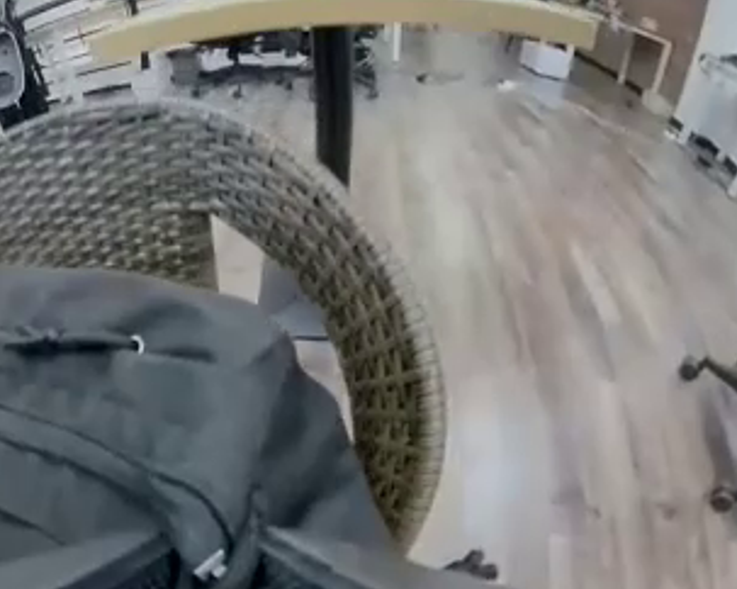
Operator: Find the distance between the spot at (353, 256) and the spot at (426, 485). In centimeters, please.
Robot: Approximately 15.1 centimeters.
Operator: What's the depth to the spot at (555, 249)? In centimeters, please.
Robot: About 140.2 centimeters from the camera.
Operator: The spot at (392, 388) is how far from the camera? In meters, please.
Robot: Roughly 0.240 meters.
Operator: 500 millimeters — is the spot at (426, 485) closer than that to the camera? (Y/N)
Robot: Y
